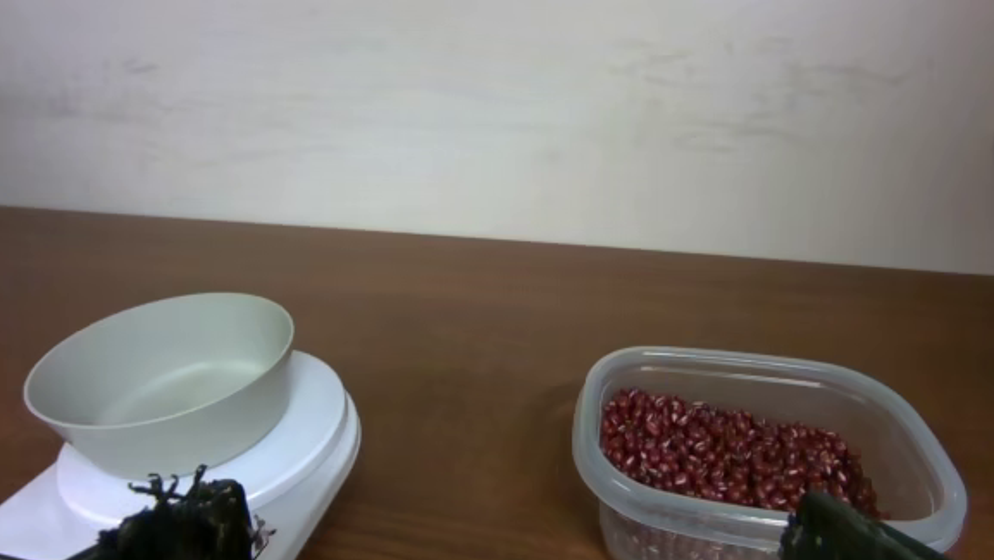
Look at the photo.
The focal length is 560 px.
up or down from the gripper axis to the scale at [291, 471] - down
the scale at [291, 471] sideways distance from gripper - left by 11.8 cm
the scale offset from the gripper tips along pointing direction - 14.7 cm
